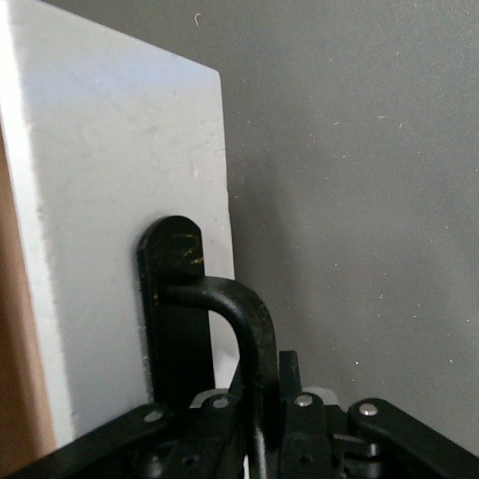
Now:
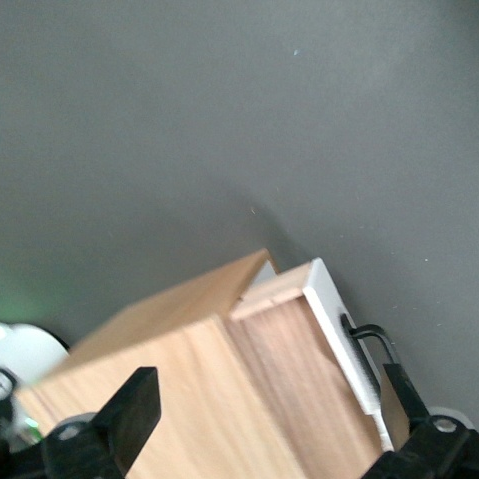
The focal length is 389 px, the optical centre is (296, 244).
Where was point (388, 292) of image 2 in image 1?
[378, 268]
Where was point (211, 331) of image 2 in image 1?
out of view
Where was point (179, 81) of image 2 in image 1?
out of view
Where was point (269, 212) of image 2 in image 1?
[222, 33]
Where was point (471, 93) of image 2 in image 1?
out of view
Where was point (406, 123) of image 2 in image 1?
out of view
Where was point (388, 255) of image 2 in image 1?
[407, 195]
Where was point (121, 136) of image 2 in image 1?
out of view
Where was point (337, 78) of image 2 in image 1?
out of view
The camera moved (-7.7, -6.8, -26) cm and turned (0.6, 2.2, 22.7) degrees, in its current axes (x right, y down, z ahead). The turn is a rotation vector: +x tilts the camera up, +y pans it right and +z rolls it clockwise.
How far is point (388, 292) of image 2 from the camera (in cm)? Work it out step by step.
Match in image 1: (378, 268)
Lens distortion: small
With the camera's turn undone = (378, 268) rotated by (-0.6, -2.2, -22.7) degrees = (367, 241)
Shift in y = 241 − 292 = -51 px
Pixels from centre = 241 − 244 = -3 px
Depth = (focal length × move down − pixels from centre × move ahead) / shift = (389 × (-6.8) − (-3) × (-26)) / (-51) = (-2645.2 − 78) / (-51) = -2723.2 / (-51) = 53.4 cm
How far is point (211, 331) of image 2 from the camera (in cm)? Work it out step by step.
Match in image 1: out of view, so can't triangulate
Estimated depth ≈ 34.6 cm
